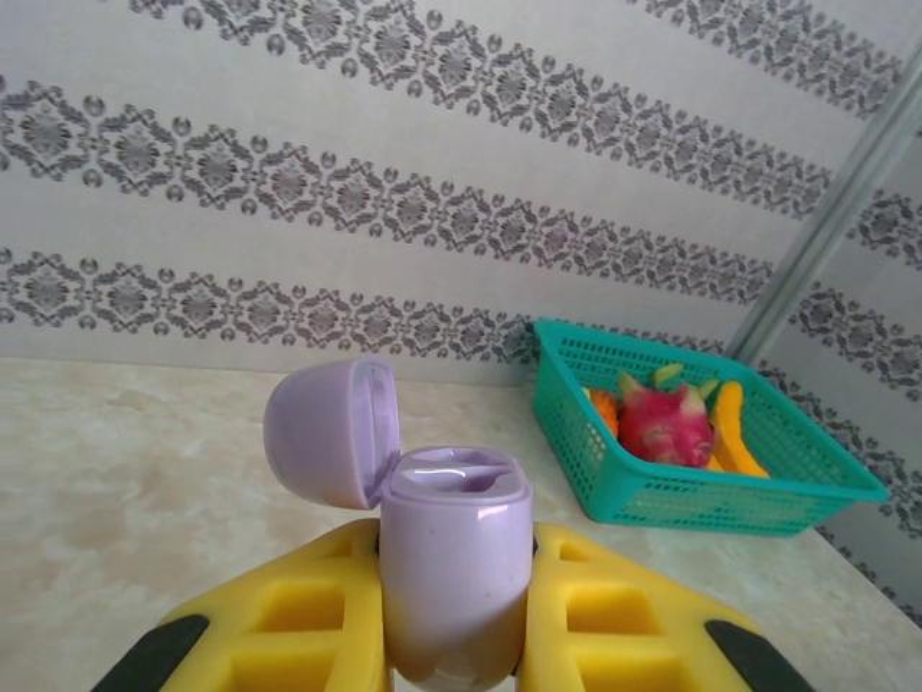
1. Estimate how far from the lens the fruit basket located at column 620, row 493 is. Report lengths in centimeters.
52.2 cm from the camera.
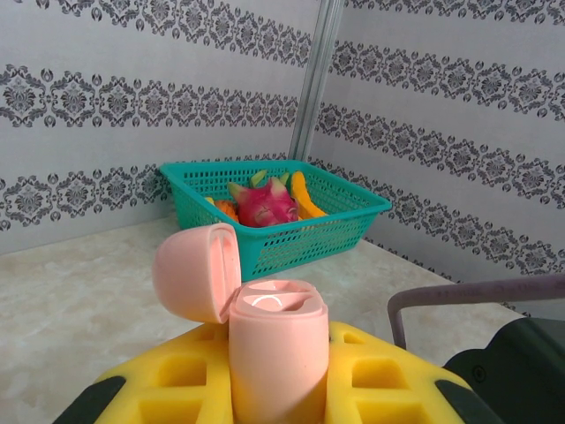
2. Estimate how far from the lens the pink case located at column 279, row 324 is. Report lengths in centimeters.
6.3 cm from the camera.
